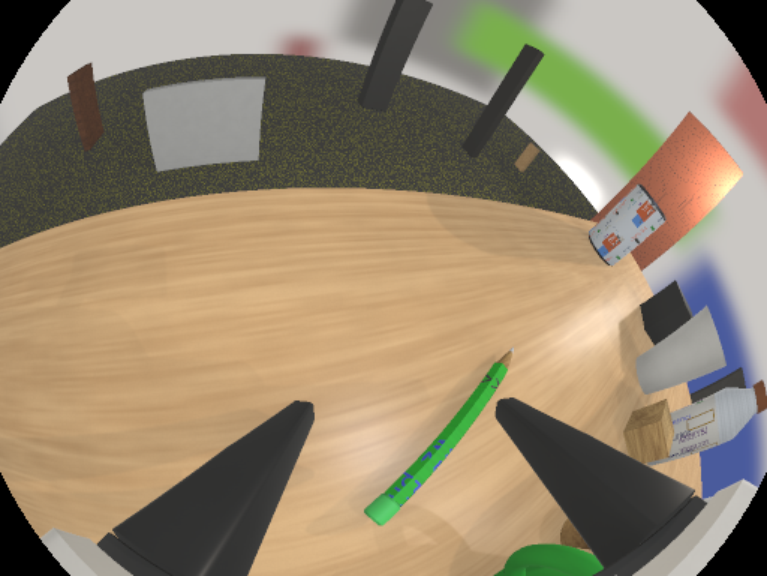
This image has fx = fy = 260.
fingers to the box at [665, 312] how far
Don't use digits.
Forty-three centimetres
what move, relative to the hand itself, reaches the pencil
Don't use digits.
Right one centimetre, down two centimetres, forward zero centimetres
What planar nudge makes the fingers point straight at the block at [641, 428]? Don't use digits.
Right twenty-one centimetres, down eight centimetres
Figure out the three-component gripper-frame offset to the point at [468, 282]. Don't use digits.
Right four centimetres, up five centimetres, forward seven centimetres
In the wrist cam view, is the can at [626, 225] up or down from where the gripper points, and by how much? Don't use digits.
Up thirteen centimetres
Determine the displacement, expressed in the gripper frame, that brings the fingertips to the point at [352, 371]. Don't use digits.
Left two centimetres, up one centimetre, forward two centimetres
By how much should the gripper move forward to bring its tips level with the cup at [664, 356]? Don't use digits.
Seven centimetres
